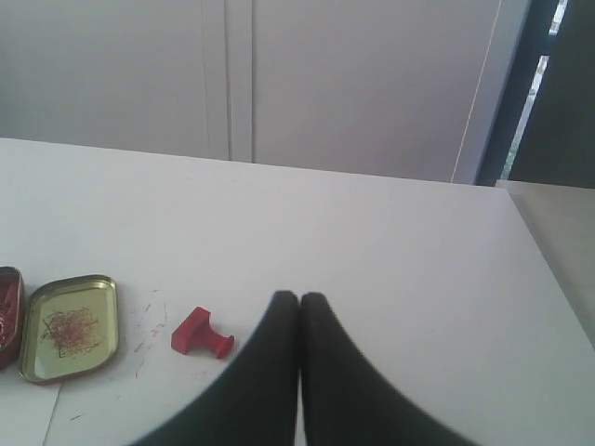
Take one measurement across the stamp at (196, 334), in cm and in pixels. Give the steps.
Physical size ≈ 5.2 cm
Edges: (182, 322), (222, 358)
Apparent size = √((222 - 182)² + (358 - 322)²) = 54 px
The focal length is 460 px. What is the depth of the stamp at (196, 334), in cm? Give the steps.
Distance = focal length × physical size / apparent size = 460 × 5.2 / 54 = 44.3 cm
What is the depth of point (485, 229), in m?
0.656
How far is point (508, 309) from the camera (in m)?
0.521
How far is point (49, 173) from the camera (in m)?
0.714
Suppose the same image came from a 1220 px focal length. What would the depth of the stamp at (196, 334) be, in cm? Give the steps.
Distance = focal length × physical size / apparent size = 1220 × 5.2 / 54 = 117.5 cm
